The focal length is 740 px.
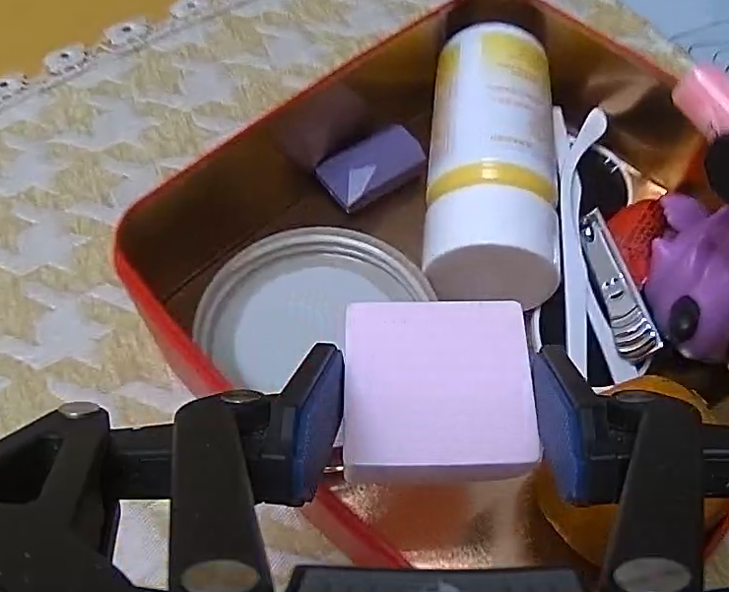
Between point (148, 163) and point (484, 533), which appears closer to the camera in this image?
point (484, 533)

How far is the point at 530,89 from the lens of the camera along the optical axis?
250 millimetres

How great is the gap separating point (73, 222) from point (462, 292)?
0.163 meters

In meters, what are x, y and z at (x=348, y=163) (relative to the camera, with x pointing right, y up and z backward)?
(-0.006, 0.049, -0.272)

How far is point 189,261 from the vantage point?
0.809 ft

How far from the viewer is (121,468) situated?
9.6 cm

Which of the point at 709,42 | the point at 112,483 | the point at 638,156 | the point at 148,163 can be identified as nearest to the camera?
the point at 112,483

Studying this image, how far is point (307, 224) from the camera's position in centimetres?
27.2

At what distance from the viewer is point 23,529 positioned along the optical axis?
0.224 feet

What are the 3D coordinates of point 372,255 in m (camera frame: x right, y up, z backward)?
(0.003, 0.013, -0.241)

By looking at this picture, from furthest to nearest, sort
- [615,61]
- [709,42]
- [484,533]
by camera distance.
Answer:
[709,42]
[615,61]
[484,533]

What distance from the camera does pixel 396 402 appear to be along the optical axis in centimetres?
15.3

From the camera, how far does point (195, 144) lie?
30.7cm

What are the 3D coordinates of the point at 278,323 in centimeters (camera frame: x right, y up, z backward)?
(-2.7, -0.9, -22.9)

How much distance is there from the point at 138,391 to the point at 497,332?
0.470 feet

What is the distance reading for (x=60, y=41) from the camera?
0.344 m

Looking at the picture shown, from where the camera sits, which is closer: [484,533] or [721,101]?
[721,101]

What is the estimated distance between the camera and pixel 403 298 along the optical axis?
234 mm

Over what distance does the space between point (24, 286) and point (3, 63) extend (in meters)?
0.142

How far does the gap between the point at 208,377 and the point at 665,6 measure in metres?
0.318

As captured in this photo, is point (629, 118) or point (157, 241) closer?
point (157, 241)

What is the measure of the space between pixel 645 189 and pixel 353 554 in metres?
0.182

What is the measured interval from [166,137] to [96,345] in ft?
0.332
